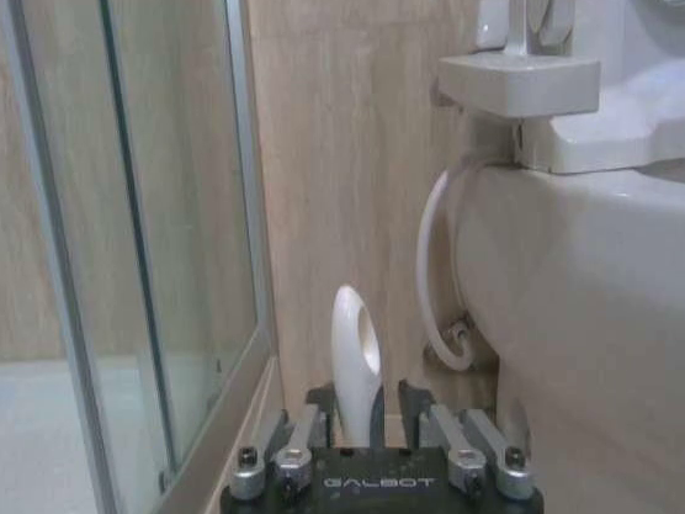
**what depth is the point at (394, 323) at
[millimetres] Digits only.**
775

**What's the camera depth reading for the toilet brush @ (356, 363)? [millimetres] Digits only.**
167

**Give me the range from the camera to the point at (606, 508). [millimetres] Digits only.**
421

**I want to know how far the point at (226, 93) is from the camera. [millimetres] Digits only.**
699

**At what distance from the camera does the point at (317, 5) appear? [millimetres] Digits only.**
734

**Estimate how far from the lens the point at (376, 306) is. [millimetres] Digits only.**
768

